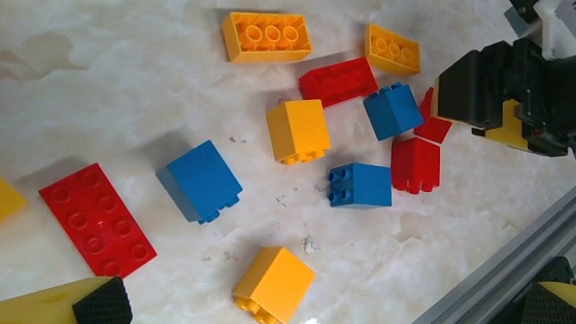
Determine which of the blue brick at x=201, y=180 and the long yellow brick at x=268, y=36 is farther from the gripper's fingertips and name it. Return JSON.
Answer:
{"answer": "long yellow brick"}
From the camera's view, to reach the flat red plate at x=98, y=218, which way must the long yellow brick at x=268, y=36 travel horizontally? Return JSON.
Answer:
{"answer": "left"}
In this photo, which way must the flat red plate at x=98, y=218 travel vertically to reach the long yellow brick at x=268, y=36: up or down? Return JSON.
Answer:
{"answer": "up"}
